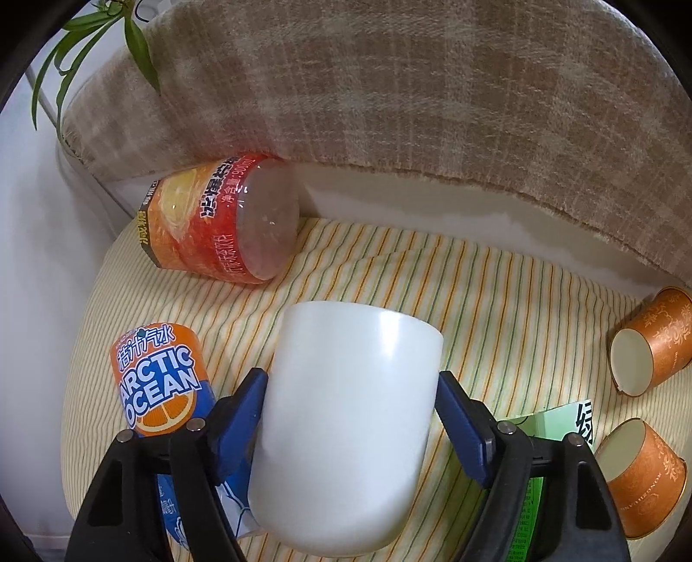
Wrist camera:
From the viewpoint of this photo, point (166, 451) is 6.0 cm away.
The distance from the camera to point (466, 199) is 14.3 cm.
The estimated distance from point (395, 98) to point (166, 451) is 16.3 cm.
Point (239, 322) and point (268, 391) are 9.0 cm apart.
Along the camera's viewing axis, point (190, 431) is 6.6 cm out.
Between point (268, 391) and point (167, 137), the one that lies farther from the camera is point (167, 137).
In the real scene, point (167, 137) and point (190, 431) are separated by 19.9 cm, point to point.
